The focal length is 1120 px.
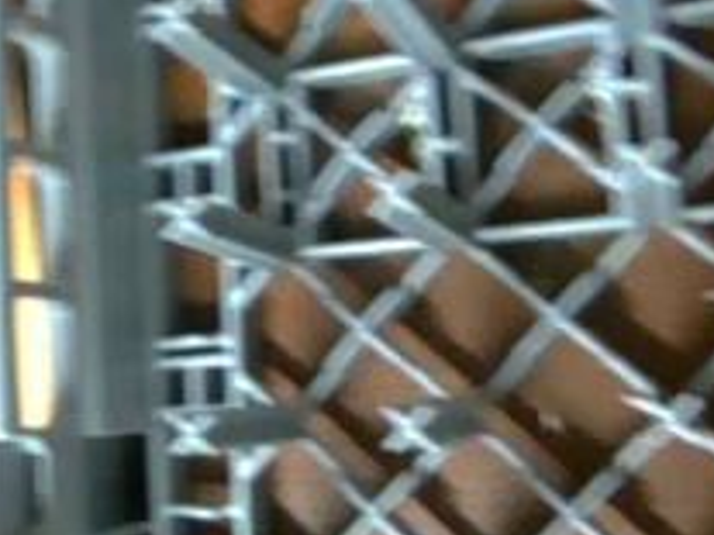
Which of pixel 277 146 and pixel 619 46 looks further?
pixel 277 146

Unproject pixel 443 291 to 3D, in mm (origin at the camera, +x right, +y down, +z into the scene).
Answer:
(23, 7, 345)

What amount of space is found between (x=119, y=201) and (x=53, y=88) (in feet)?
0.147

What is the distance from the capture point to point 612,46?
0.329 meters

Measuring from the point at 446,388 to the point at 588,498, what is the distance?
4.8 cm

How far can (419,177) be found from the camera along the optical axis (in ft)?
1.097

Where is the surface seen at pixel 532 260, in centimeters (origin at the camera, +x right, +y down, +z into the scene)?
(4.7, -0.2, 33.6)

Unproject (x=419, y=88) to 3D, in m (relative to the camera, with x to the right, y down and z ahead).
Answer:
(0.016, -0.053, 0.343)

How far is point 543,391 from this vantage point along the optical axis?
337 millimetres

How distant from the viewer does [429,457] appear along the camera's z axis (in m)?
0.338

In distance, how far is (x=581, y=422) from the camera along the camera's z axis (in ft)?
1.096

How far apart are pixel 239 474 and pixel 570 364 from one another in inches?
3.97

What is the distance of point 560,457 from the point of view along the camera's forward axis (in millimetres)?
336

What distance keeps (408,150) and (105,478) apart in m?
0.134

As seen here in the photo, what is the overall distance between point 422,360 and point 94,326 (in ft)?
0.320

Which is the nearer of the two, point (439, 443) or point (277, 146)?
point (439, 443)

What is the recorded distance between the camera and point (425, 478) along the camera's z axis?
1.131 feet

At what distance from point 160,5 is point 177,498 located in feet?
0.532

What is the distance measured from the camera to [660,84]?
32.8 cm

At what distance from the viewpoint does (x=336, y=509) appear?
13.82 inches
